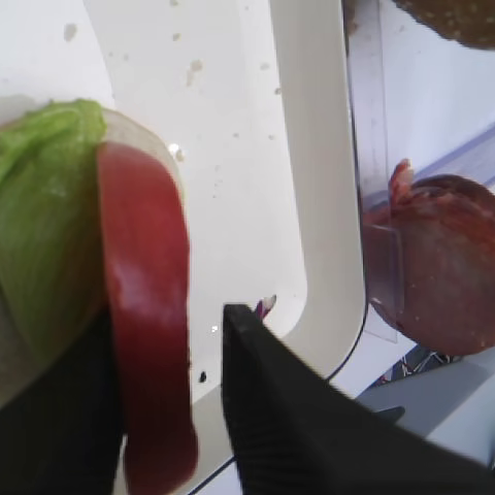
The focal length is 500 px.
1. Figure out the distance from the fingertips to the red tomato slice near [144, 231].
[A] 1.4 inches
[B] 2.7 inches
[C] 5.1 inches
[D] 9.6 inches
A
